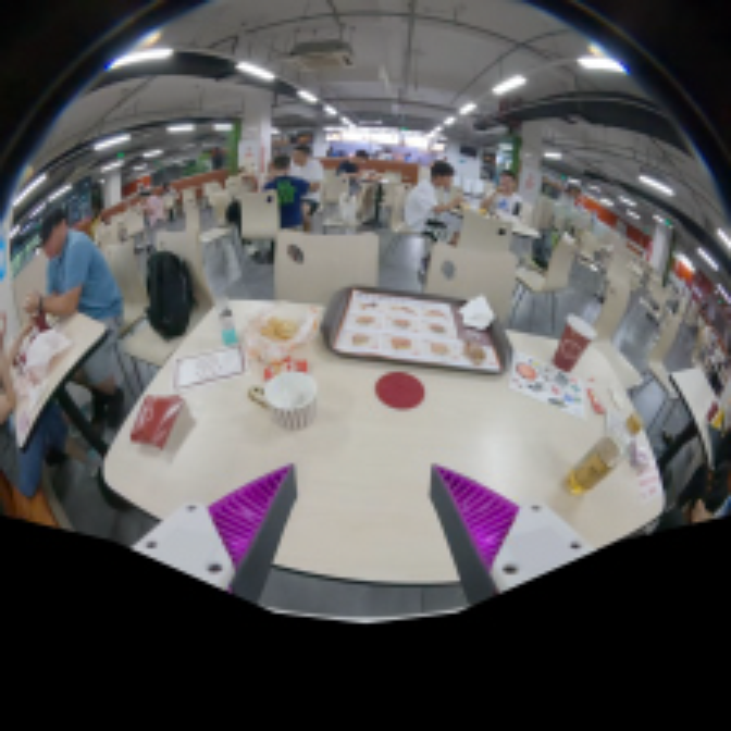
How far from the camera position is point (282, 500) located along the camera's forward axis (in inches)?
4.40

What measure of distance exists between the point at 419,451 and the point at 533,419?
0.250 metres

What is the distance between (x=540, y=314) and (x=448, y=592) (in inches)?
102.60

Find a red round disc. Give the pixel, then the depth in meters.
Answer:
[399,389], 0.517 meters

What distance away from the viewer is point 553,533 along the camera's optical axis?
6.7 cm

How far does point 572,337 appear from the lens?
1.775 feet

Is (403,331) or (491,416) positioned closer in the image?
(491,416)

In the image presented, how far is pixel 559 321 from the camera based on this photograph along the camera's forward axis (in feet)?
8.106

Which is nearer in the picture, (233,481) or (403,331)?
(233,481)

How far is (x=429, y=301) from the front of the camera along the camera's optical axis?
76.4 cm

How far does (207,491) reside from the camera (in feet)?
1.086

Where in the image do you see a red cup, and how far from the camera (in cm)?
[572,344], 54.7 cm

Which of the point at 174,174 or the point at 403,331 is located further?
the point at 174,174

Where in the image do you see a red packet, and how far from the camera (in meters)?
[158,419], 0.359 meters

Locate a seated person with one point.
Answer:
(66, 279)

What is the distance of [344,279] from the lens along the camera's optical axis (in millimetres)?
911

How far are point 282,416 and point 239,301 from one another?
0.458m

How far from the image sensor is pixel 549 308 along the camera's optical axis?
8.627 feet

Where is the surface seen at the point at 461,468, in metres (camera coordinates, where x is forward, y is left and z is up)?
(0.400, -0.145, -0.160)

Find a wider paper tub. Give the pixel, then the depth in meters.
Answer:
[279, 334], 0.565 meters

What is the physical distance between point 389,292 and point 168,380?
0.603m

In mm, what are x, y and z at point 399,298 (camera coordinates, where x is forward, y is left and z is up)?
(763, -89, 178)

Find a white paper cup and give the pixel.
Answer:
[288,399]
